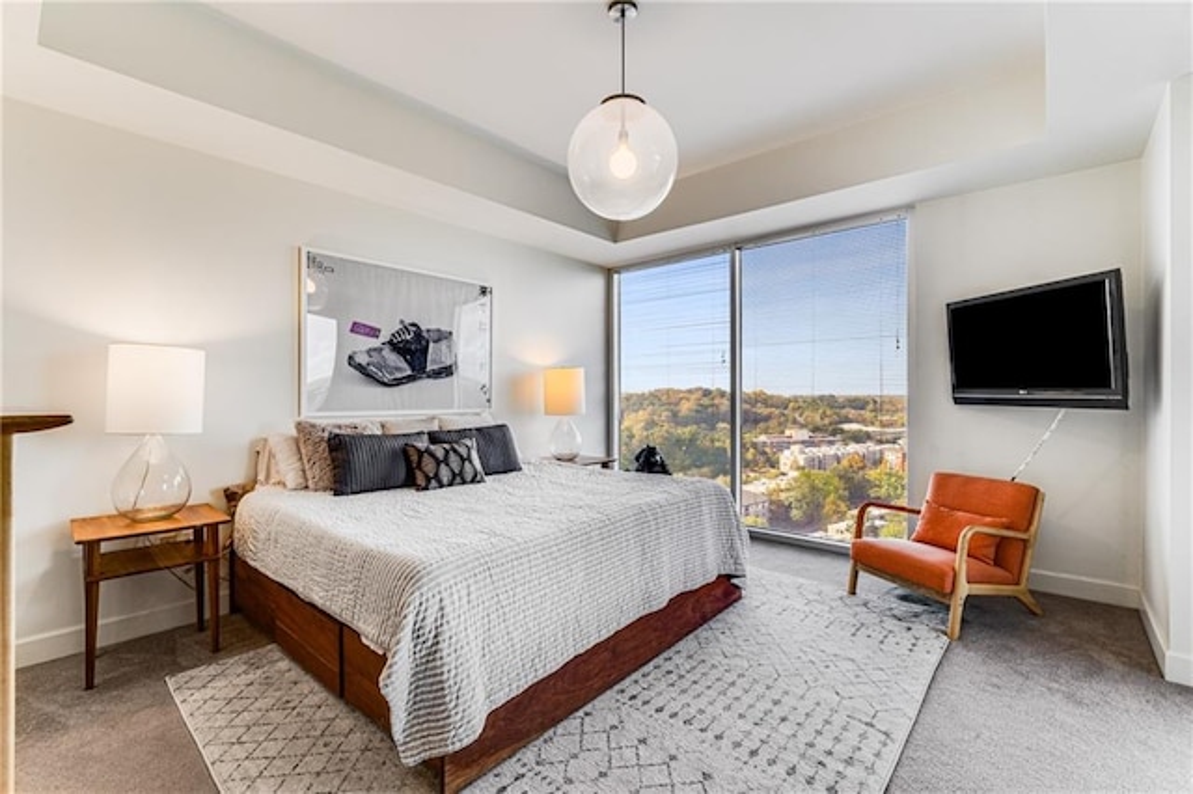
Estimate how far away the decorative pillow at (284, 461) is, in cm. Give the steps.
Endpoints: (283, 433), (290, 489)
Actual size ≈ 32.0 cm
Size in pixels = √((290 - 283)² + (489 - 433)²) = 56 px
Focal length ≈ 550 px
Distance = focal length · actual size / size in pixels = 550 · 32.0 / 56 = 314.3 cm
